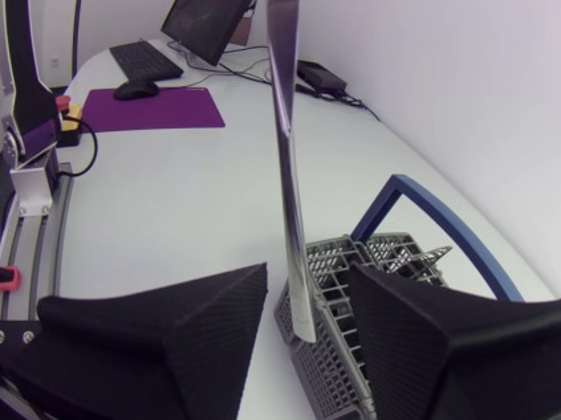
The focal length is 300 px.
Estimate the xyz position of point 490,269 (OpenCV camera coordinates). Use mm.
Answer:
(132, 41, 157)

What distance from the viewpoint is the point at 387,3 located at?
837 mm

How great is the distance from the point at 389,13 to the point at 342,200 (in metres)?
0.77

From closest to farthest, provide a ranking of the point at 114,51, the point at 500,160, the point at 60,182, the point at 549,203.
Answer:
the point at 60,182 < the point at 549,203 < the point at 500,160 < the point at 114,51

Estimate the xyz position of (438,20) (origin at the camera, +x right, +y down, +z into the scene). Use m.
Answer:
(0.463, -0.569, 0.682)

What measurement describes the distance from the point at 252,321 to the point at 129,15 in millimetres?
2753

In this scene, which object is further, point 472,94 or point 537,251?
point 472,94

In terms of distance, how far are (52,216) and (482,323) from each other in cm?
43.2

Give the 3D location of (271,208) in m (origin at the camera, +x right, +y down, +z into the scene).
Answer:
(-0.015, -0.002, 0.494)

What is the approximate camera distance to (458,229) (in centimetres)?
18.1

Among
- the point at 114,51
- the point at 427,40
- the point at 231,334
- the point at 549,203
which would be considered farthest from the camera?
the point at 114,51

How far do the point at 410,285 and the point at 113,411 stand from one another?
0.289ft

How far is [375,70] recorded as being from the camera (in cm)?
95.4

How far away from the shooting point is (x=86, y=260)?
33.0 centimetres

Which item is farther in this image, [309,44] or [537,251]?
[309,44]

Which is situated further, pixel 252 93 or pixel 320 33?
pixel 320 33

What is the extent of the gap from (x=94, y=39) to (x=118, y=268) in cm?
262.4

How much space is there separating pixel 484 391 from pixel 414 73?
0.98 m

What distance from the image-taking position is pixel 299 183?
0.58 metres

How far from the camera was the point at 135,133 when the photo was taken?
566 mm

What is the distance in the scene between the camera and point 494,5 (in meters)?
0.51

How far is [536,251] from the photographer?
0.53 m

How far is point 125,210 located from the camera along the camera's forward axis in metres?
0.41
